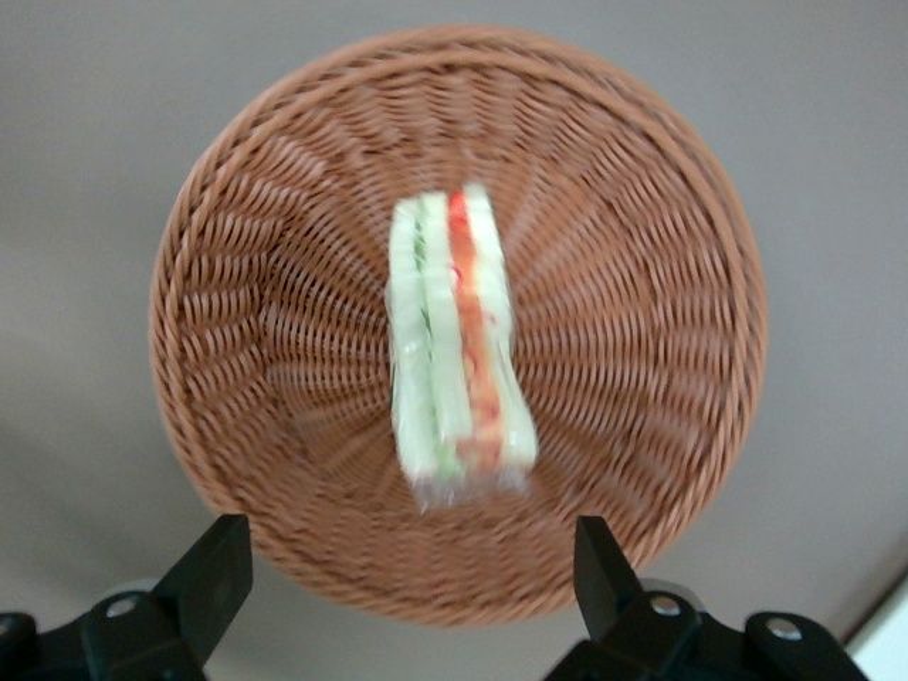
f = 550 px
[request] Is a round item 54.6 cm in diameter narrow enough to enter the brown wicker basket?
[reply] no
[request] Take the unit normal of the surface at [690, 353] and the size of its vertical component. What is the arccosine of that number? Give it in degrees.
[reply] 59°
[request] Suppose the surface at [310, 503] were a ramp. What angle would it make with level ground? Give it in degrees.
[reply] 62°
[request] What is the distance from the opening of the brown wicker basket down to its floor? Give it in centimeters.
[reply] 4.8 cm
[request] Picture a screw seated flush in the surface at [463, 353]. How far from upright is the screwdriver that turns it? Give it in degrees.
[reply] 53°
